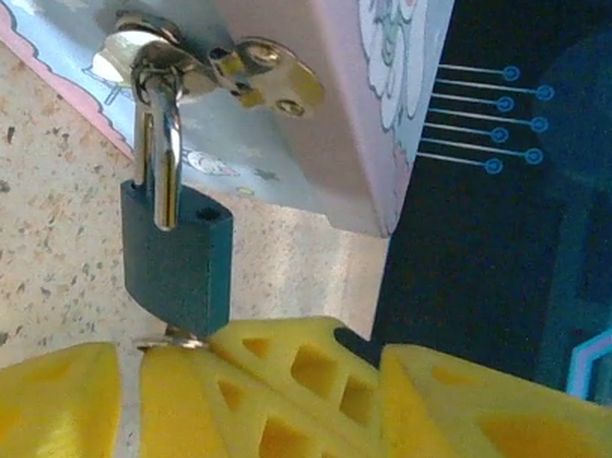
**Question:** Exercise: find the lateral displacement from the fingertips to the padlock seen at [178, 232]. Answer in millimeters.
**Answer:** Looks like 12 mm to the left.

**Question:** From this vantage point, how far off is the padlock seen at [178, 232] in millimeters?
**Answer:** The camera is 102 mm from the padlock seen at [178, 232].

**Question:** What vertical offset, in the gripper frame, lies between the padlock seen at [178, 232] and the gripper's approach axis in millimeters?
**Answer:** Nudge it 15 mm up.

